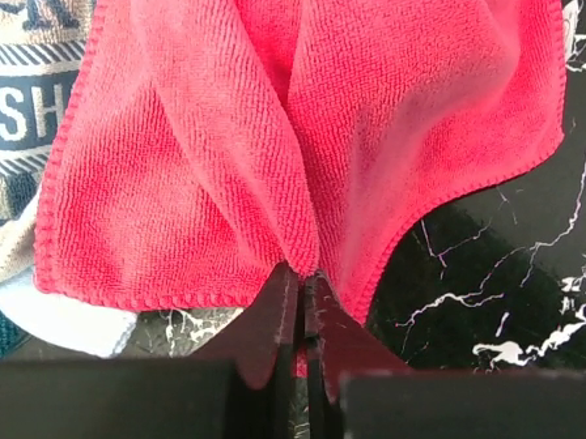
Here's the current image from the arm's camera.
(1) Could you estimate how far the spot at pixel 251,247 is from the camera (centimetres)? Roughly is fine.
Solution: Around 14 centimetres.
(2) If you measured from the camera, would the spot at pixel 289,180 or the spot at pixel 543,341 be closer?
Solution: The spot at pixel 289,180.
(3) Which is farther from the spot the photo was taken from, the spot at pixel 144,353 or the spot at pixel 352,346?
Solution: The spot at pixel 144,353.
(4) Along the viewing direction, how far away is the spot at pixel 570,322 (centimetres)? Roughly is fine.
Solution: Around 21 centimetres.
